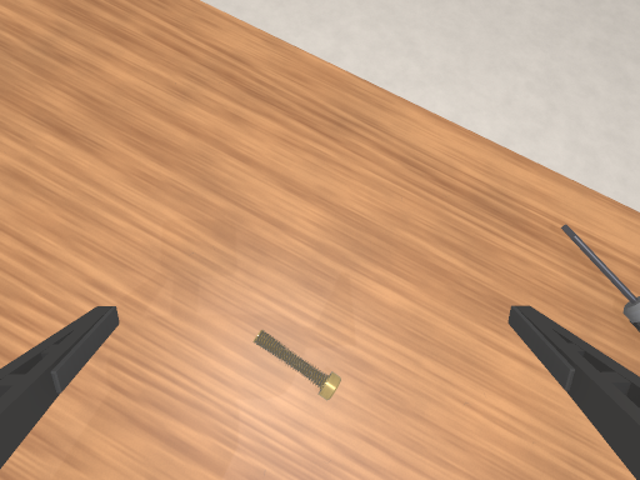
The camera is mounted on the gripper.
Q: Of the bolt located at x=299, y=365 and the spot at x=586, y=33, which has the smaller depth?
a. the bolt located at x=299, y=365
b. the spot at x=586, y=33
A: a
Q: Check if the screwdriver located at x=633, y=303 is closer to camera than the spot at x=336, y=49.
a. No
b. Yes
A: b
Q: Can you estimate how far the bolt located at x=299, y=365 is from the screwdriver located at x=633, y=303?
a. 23 cm
b. 8 cm
c. 14 cm
A: a
Q: Report the depth value at the spot at x=536, y=198.
a. 19 cm
b. 31 cm
c. 50 cm
A: b
Q: How far from the camera would you say the spot at x=106, y=193 is?
a. 27 cm
b. 107 cm
c. 54 cm
d. 212 cm
A: a
